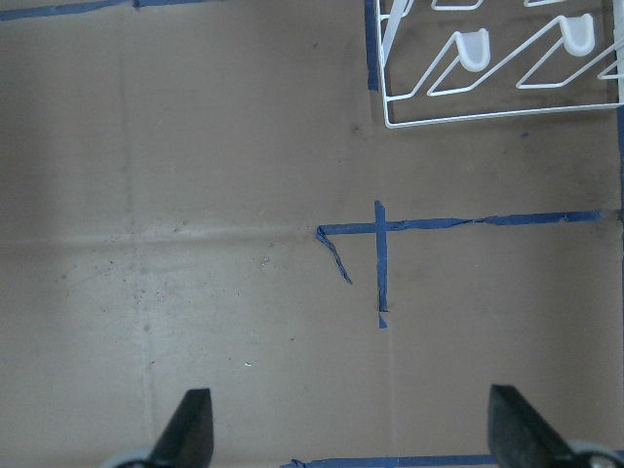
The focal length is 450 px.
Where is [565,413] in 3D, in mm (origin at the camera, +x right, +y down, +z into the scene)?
(251, 180, 452)

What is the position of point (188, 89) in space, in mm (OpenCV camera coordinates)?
(-126, -146, 456)

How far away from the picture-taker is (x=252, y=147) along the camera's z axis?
45.6cm

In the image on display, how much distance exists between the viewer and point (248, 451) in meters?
0.470

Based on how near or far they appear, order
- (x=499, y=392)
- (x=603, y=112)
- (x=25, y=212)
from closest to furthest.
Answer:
(x=499, y=392) → (x=603, y=112) → (x=25, y=212)

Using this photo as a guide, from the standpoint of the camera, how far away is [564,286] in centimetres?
44.6

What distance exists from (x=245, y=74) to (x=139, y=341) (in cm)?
29.4

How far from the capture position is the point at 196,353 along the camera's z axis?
18.44 inches

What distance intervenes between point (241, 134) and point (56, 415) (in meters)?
0.357

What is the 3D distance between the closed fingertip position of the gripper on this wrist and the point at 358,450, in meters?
0.347

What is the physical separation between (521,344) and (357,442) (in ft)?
0.630

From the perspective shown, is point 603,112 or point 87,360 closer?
point 603,112

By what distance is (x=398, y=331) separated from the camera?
0.456 m

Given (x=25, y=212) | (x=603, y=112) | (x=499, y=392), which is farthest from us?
(x=25, y=212)

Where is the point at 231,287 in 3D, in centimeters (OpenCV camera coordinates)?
(-8.4, 5.4, 46.3)

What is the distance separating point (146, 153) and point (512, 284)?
389mm

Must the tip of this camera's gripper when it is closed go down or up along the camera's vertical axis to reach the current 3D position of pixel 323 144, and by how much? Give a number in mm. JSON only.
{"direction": "up", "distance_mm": 147}

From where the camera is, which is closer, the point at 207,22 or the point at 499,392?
the point at 499,392

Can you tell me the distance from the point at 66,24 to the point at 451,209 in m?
0.431

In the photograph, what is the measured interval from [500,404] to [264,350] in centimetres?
35.2

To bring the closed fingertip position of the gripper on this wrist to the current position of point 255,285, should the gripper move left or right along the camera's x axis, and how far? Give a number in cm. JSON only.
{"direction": "left", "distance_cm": 7.1}

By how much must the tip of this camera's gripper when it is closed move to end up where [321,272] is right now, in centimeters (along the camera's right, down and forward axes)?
(-0.4, -1.9, 29.8)

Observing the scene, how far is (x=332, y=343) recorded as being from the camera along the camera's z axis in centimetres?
46.0

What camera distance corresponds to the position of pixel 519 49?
41.1 centimetres

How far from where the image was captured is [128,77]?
0.458 metres

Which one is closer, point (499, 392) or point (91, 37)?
point (499, 392)

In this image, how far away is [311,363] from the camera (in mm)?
462
